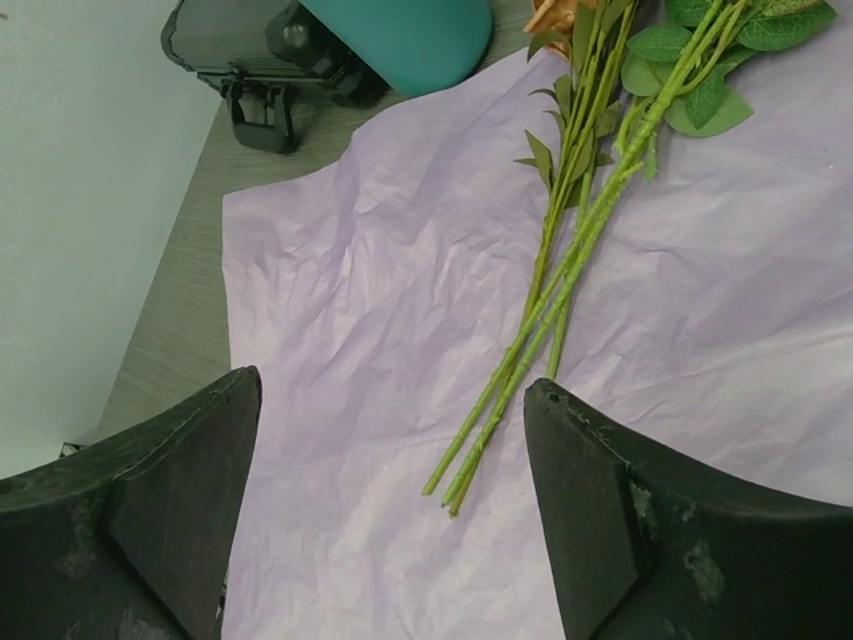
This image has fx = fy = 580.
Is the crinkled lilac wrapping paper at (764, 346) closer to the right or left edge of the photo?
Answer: right
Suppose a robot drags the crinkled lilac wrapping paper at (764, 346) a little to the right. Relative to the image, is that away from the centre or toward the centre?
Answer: away from the centre
